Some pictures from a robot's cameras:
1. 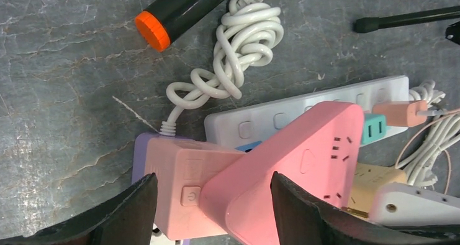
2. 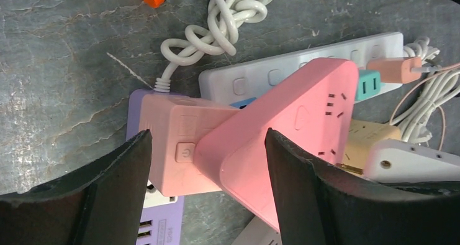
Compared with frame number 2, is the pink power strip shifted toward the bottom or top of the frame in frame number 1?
bottom
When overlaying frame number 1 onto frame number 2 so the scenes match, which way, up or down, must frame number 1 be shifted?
up
